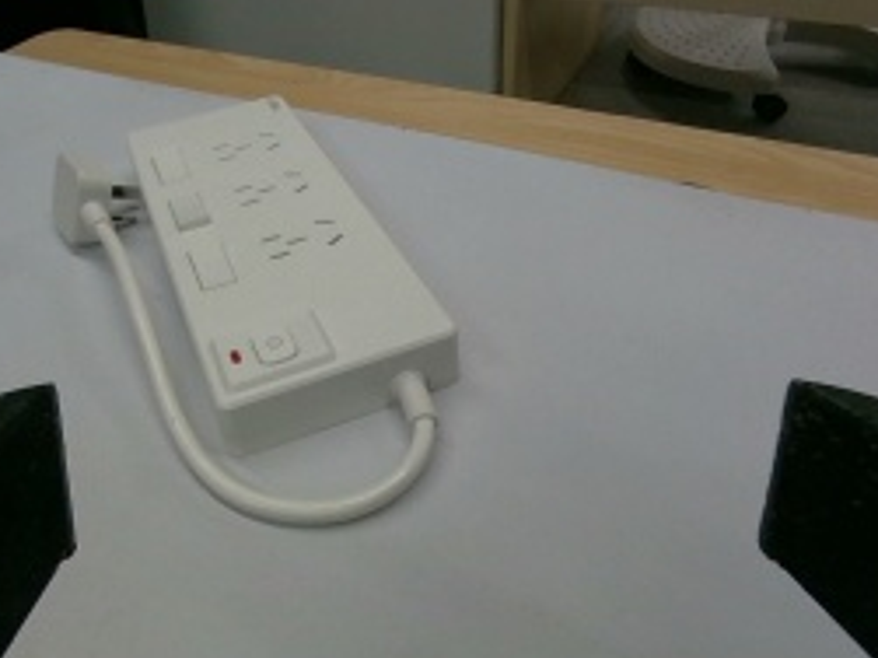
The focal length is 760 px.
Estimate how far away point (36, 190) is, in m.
0.408
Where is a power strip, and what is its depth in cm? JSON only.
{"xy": [316, 316], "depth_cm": 27.0}
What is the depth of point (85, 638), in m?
0.214
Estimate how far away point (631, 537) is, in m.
0.222
